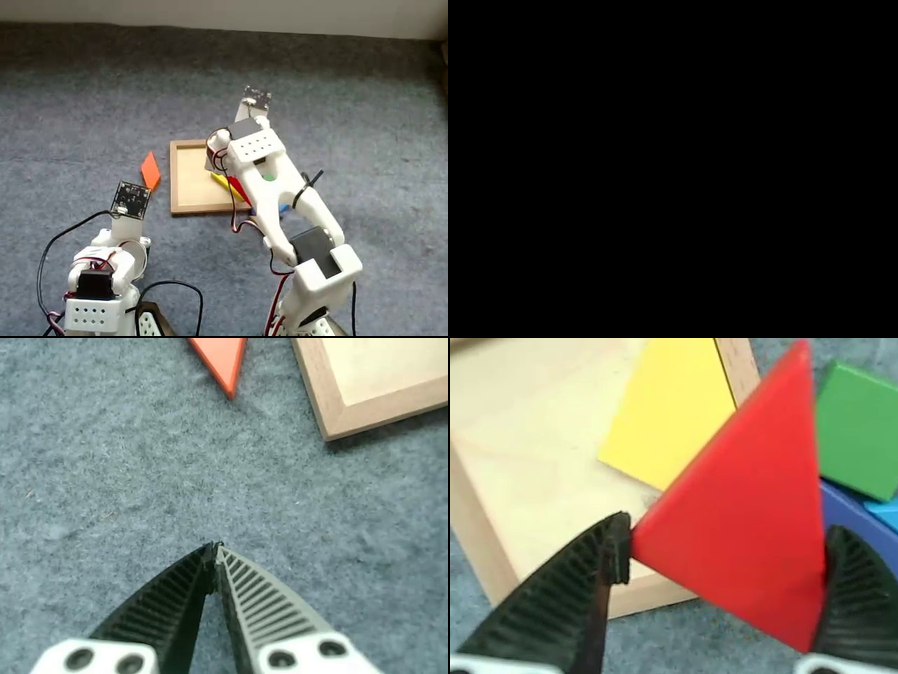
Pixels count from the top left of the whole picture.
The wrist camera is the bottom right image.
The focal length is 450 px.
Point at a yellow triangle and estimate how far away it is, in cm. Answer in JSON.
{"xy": [669, 399], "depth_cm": 14.2}
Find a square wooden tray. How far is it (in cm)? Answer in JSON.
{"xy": [450, 494], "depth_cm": 16.7}
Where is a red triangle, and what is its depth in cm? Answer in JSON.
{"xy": [744, 515], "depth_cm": 10.7}
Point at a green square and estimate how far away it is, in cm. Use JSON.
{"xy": [874, 429], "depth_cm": 13.7}
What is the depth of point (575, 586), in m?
0.094
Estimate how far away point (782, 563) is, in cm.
11.2
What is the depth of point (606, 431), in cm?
15.5
